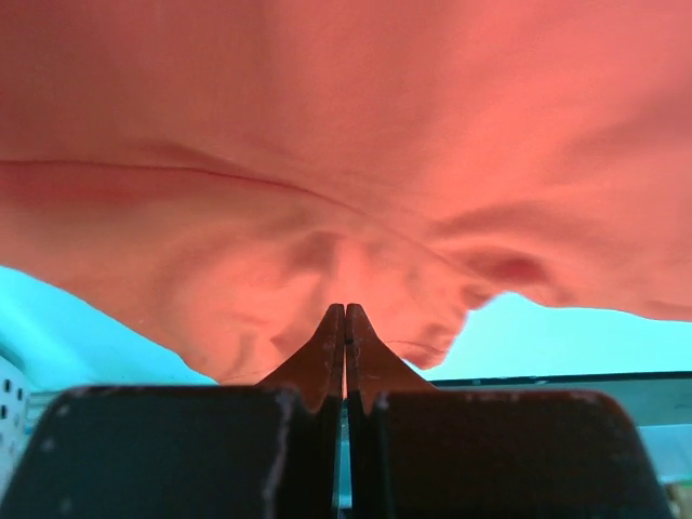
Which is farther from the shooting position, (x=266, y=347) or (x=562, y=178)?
(x=266, y=347)

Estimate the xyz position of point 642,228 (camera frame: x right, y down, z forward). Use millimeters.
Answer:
(114, -13, 160)

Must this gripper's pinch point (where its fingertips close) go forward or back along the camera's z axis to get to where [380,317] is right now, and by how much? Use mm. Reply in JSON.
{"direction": "forward", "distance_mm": 54}

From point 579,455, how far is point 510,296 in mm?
182

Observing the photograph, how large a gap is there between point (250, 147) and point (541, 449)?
0.111m

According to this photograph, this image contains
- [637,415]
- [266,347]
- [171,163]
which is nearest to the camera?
[171,163]

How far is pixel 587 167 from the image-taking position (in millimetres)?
135

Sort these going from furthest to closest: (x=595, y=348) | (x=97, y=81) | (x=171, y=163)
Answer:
(x=595, y=348), (x=171, y=163), (x=97, y=81)

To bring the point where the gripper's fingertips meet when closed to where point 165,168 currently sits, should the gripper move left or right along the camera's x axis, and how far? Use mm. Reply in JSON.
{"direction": "left", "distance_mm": 52}

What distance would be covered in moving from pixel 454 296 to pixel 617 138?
0.090m

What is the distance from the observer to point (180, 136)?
0.385ft

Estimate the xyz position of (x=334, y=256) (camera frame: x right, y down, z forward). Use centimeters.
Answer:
(-0.5, -0.2, 16.5)

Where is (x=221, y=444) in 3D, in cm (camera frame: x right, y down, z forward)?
(-0.9, 1.4, 3.1)

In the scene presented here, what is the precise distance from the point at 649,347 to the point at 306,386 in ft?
0.912

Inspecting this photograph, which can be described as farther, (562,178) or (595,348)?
(595,348)

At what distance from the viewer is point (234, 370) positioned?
0.238 m

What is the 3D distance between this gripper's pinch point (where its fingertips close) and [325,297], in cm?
3.7

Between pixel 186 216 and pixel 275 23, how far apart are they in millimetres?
72

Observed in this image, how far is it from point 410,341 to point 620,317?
0.118 meters

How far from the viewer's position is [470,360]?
262 mm

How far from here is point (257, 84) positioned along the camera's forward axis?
0.107 meters

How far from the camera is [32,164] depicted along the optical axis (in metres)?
0.121

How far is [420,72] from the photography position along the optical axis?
0.350 feet

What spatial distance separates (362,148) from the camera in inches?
4.91

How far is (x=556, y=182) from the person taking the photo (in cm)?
13.9

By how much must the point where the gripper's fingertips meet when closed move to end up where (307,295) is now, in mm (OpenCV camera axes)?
(-15, -3, 33)

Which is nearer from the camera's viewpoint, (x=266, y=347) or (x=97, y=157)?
(x=97, y=157)
